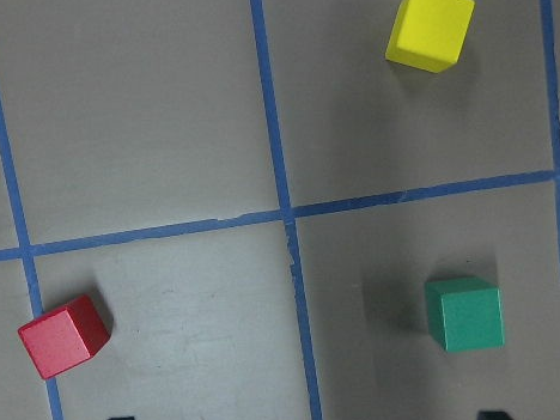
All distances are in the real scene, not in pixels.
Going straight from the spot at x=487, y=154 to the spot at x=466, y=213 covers 53 mm.
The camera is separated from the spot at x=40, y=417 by 515 mm.
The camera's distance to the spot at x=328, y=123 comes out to 483 mm.
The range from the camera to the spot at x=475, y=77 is 479 mm.
